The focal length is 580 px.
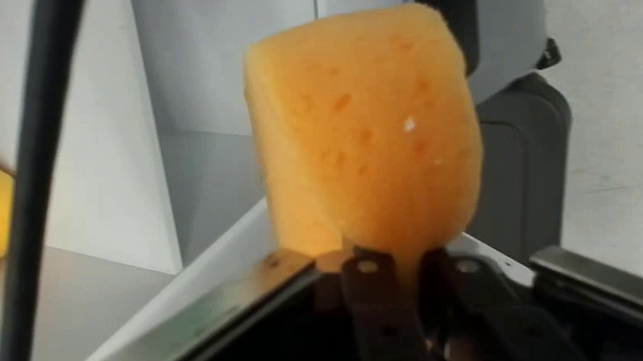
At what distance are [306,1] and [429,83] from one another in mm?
414

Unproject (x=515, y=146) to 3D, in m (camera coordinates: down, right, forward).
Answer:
(-0.062, 0.351, 1.075)

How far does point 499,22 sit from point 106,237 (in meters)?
0.45

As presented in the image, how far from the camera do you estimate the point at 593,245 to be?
4.472 feet

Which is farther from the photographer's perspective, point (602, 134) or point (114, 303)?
point (602, 134)

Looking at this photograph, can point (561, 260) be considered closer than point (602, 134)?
Yes

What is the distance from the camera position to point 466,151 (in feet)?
0.47

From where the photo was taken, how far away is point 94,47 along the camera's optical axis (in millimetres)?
327

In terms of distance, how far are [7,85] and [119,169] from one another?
0.319 feet

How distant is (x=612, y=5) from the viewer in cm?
116.7

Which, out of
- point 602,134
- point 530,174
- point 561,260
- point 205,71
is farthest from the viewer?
point 602,134

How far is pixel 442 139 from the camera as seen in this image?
0.455 feet

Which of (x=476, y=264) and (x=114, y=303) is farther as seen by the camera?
(x=114, y=303)

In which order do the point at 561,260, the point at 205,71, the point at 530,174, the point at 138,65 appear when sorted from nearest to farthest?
the point at 561,260 < the point at 138,65 < the point at 205,71 < the point at 530,174

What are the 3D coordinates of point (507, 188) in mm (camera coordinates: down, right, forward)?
(16, 349, 1118)

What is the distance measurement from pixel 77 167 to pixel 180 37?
259 mm

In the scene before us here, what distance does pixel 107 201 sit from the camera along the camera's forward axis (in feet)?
1.24

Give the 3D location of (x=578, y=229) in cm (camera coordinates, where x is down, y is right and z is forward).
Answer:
(11.4, 58.6, 136.4)

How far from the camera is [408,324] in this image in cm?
10.0

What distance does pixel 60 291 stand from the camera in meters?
0.38

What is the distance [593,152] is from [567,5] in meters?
0.32

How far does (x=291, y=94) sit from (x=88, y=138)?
261 mm

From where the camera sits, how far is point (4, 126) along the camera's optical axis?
1.276 ft
